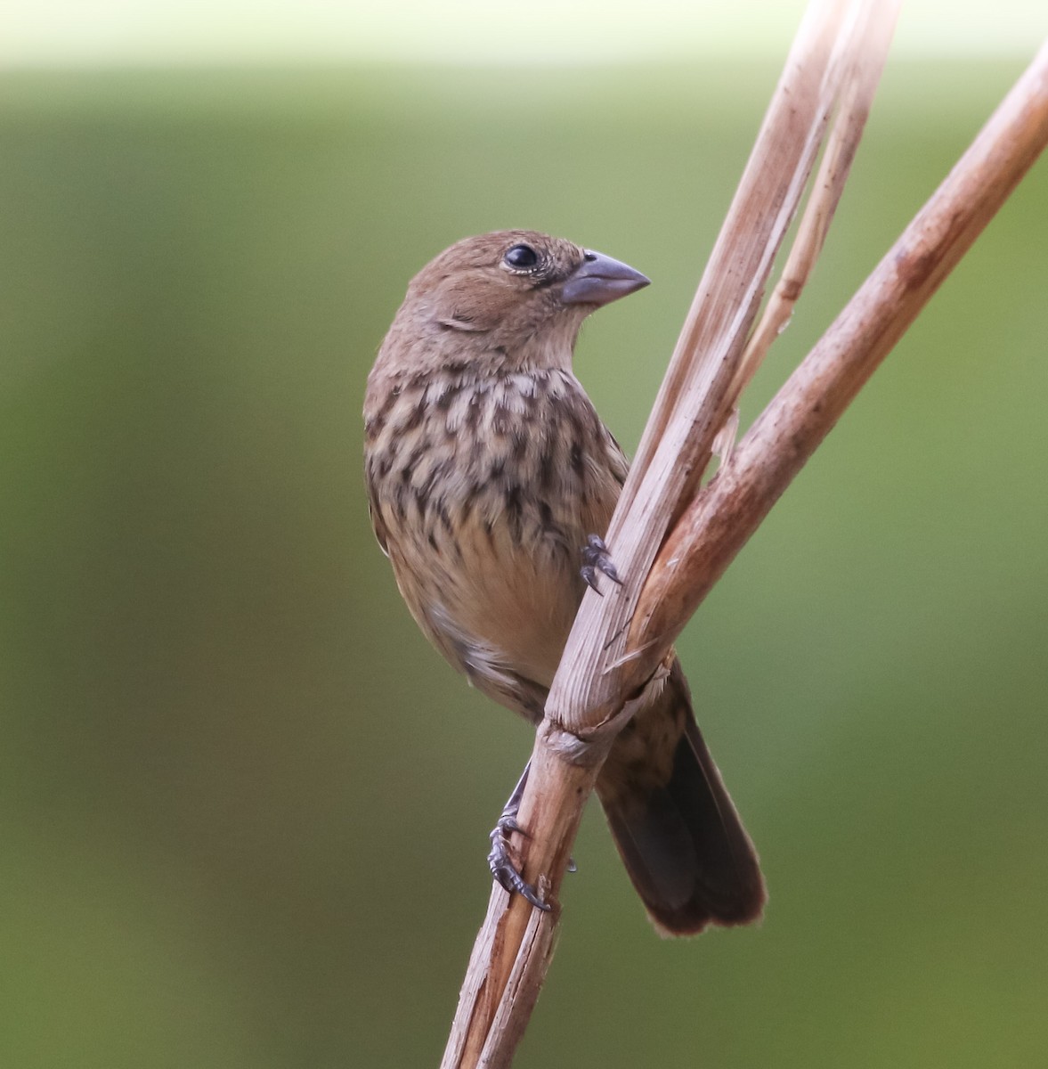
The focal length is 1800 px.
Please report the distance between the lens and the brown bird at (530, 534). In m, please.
0.219 meters
